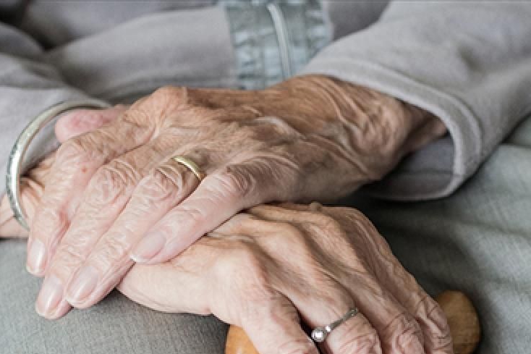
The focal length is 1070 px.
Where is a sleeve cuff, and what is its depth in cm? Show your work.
Location: (430, 158)
Endpoints: (321, 56), (464, 181)
Size in the image = sqrt((464 - 321)^2 + (181 - 56)^2) = 190 px
Physical size ≈ 8.5 cm
Distance = focal length * physical size / size in the image = 1070 * 8.5 / 190 = 47.9 cm
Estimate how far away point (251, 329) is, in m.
0.38
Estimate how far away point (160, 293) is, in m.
0.40
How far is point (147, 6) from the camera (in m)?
0.52
